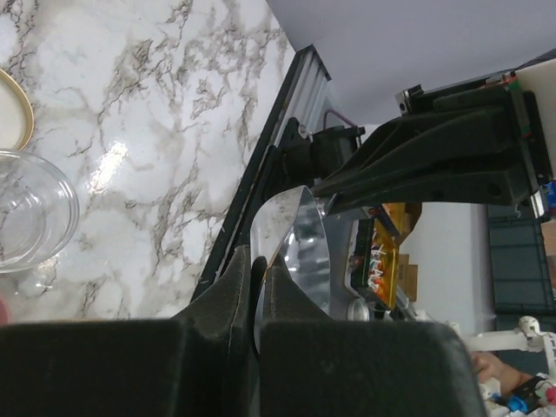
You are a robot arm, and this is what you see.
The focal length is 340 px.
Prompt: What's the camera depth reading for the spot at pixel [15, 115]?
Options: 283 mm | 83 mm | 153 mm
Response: 283 mm

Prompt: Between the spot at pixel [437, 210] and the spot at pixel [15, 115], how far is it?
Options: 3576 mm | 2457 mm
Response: 2457 mm

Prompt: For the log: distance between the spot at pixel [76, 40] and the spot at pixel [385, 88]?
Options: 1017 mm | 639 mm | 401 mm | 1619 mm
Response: 639 mm

